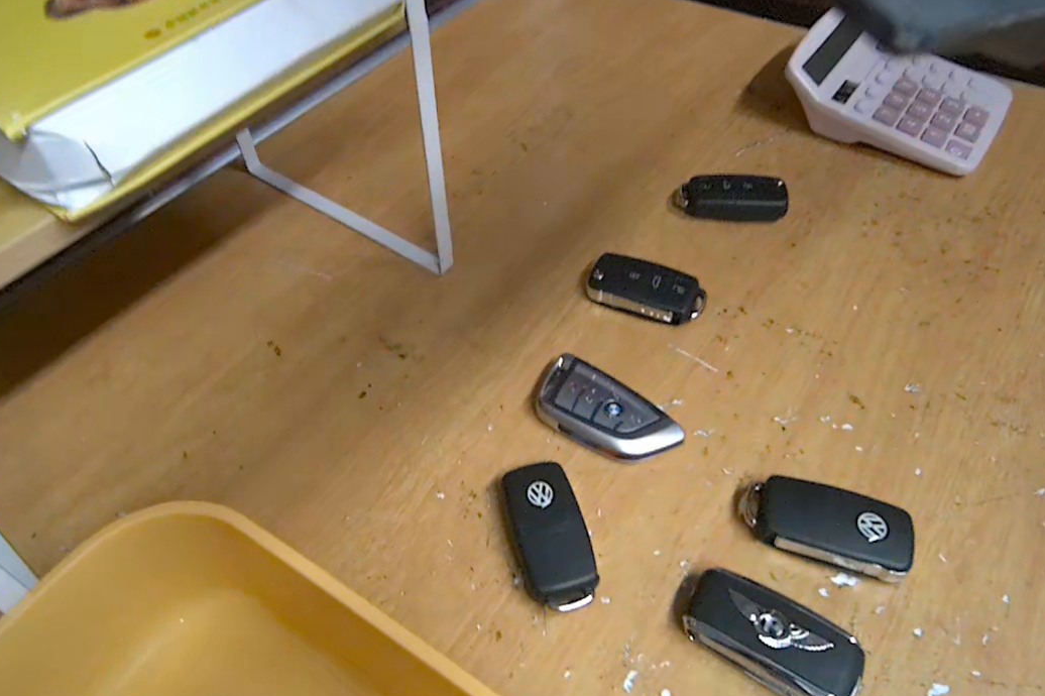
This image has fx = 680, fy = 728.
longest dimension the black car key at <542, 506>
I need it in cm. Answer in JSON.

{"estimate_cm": 6.5}

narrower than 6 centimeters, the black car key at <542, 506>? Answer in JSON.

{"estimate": true}

